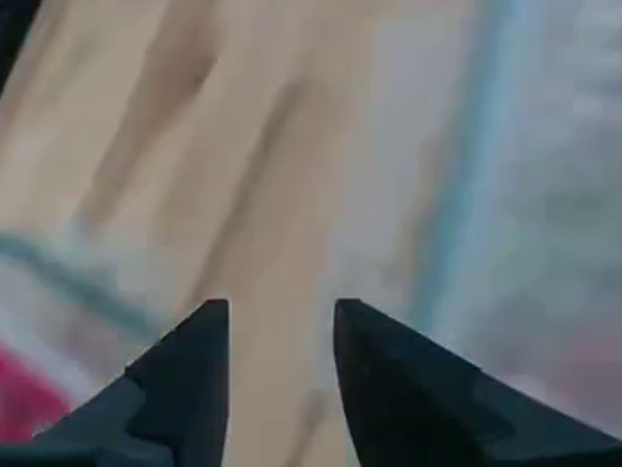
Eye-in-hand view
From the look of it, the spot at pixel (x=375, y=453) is 0.088 m from the camera.
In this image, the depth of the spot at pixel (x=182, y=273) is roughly 0.292 m.
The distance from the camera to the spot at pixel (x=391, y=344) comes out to 0.087 m.
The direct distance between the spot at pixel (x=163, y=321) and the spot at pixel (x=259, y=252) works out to 0.062 m.
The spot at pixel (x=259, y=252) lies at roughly 0.283 m from the camera.
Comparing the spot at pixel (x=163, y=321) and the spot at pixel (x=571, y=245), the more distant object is the spot at pixel (x=163, y=321).
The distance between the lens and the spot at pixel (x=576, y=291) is 0.243 m.
